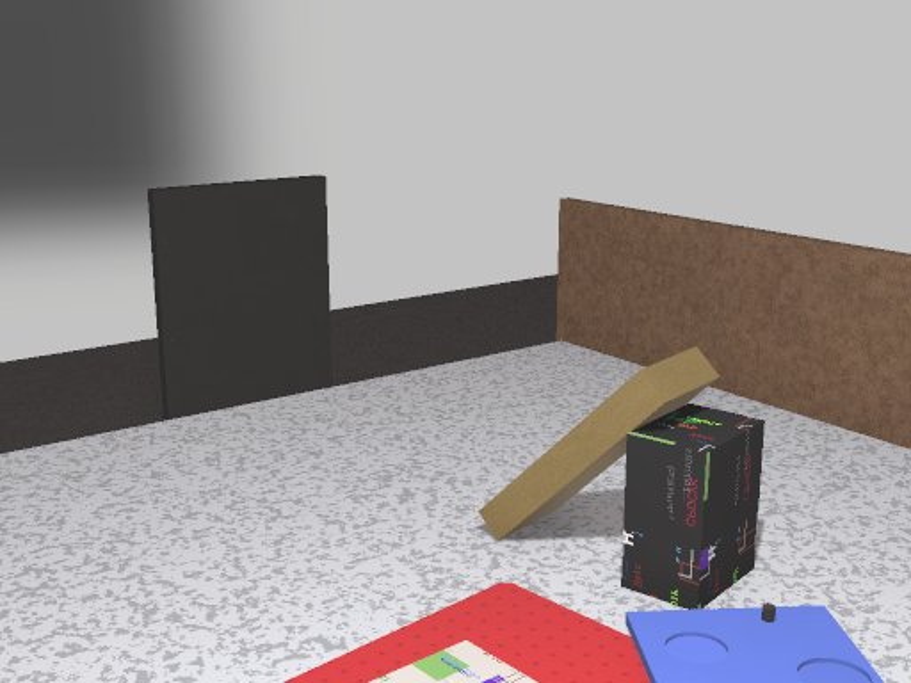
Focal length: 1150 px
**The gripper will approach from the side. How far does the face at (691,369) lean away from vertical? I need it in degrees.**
45

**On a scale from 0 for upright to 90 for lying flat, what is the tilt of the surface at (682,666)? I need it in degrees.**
84

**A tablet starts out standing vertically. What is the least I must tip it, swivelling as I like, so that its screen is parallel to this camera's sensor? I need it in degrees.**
15

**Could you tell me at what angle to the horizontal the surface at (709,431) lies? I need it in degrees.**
0

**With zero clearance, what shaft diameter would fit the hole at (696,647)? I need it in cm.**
4.8

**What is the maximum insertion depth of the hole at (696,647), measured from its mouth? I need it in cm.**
0.4

